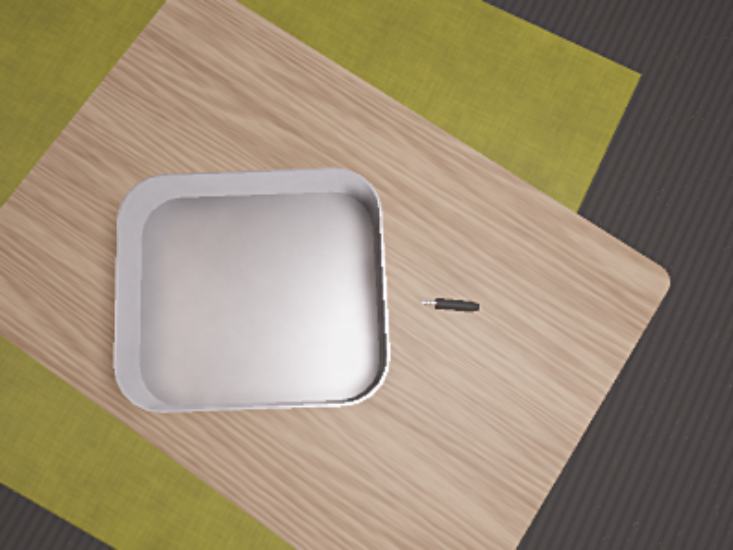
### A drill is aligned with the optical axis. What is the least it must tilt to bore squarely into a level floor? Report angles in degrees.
12°

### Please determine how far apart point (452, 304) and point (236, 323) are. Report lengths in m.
0.198 metres

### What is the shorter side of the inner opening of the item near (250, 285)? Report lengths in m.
0.194 metres

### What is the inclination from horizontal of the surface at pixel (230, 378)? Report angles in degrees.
0°

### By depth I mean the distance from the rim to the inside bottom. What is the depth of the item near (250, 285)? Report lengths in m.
0.055 metres

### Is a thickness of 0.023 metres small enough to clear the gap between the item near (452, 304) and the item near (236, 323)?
yes

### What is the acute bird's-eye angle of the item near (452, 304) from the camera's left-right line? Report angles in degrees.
5°

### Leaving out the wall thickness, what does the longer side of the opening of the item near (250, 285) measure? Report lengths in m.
0.218 metres

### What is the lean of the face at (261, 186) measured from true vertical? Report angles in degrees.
1°

